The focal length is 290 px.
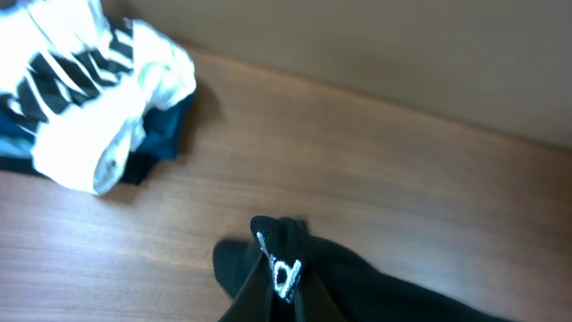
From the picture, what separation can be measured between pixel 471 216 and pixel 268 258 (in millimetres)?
613

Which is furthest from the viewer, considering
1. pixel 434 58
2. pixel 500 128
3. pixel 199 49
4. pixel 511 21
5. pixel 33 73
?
pixel 500 128

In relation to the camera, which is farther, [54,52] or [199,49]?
[199,49]

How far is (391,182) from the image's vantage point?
1.803 feet

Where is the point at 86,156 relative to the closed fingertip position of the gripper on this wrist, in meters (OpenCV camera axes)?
(-0.239, -0.040, 0.249)

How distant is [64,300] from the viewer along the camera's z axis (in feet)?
1.225

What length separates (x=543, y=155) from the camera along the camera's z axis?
2.206 feet

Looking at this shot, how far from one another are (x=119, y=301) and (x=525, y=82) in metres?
0.737

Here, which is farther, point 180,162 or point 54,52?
point 180,162

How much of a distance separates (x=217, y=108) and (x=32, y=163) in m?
0.275

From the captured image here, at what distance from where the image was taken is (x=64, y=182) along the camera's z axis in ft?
1.156

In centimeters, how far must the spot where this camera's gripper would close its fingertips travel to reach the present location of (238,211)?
38.0

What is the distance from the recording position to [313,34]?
0.472m

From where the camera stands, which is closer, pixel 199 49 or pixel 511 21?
pixel 511 21

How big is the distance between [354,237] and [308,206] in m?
0.095

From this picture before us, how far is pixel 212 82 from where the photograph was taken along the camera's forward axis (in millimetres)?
530

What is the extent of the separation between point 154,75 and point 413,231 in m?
0.493

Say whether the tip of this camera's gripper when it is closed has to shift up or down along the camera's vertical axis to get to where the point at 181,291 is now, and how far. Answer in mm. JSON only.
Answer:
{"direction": "down", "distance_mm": 149}

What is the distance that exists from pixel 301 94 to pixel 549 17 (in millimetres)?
376

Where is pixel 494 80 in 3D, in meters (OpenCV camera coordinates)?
(0.372, -0.146, 0.513)

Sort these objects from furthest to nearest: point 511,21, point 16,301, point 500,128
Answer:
1. point 500,128
2. point 511,21
3. point 16,301

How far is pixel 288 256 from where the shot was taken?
0.272ft

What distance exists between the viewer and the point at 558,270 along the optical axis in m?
0.573

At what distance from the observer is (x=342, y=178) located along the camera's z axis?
528 mm

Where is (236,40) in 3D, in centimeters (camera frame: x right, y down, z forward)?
(-8.9, -21.3, 50.9)

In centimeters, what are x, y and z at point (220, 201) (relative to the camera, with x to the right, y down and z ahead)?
(-10.6, 6.3, 46.3)

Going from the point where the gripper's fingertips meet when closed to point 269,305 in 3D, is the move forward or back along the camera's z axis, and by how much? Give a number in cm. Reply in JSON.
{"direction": "back", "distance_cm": 3.3}
